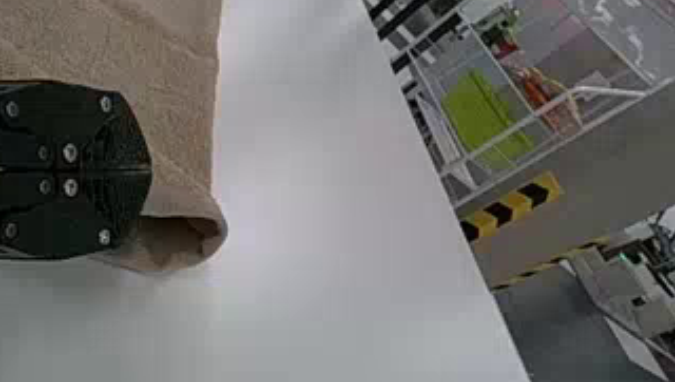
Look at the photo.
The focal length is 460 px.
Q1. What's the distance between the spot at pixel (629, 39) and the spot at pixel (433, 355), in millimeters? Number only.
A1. 1837

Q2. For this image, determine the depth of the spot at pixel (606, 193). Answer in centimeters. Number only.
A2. 237.0

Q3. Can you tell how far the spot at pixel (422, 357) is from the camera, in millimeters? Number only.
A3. 379

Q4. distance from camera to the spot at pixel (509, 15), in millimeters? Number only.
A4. 1999

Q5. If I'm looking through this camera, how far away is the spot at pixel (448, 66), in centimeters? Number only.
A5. 217.7

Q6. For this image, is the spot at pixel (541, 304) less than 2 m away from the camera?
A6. No.

